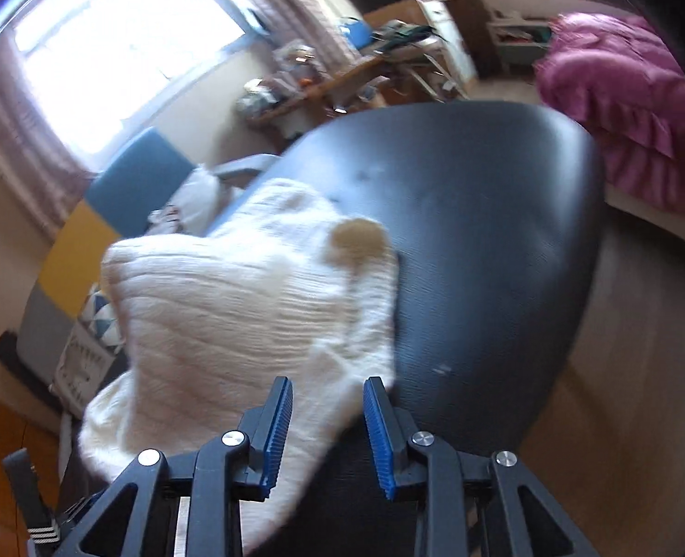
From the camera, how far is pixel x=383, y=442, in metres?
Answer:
0.07 m
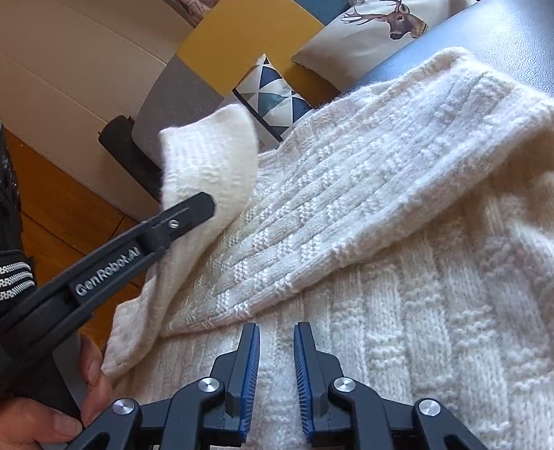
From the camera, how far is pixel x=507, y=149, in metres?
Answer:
0.09 m
